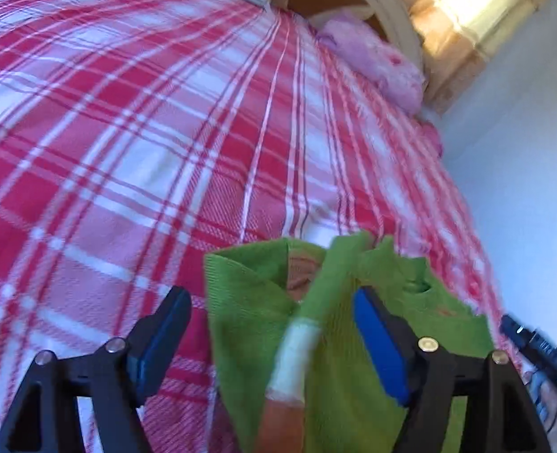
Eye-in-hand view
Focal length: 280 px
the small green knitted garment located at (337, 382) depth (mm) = 139
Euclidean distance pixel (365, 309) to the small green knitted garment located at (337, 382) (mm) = 72
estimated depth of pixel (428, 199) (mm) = 492
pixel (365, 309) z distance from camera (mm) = 99
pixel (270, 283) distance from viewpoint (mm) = 154
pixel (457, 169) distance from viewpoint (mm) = 1684
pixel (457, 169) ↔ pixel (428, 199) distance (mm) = 1622
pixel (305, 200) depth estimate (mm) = 249
